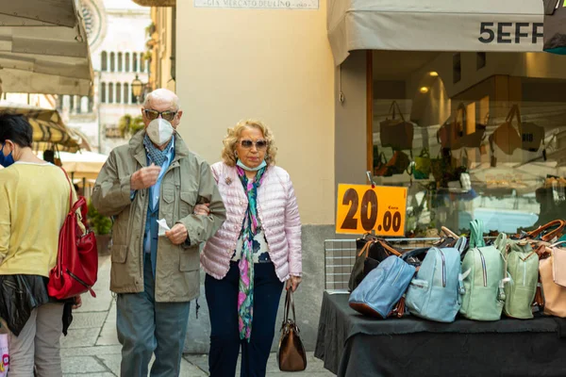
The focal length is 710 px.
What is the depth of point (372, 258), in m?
3.996
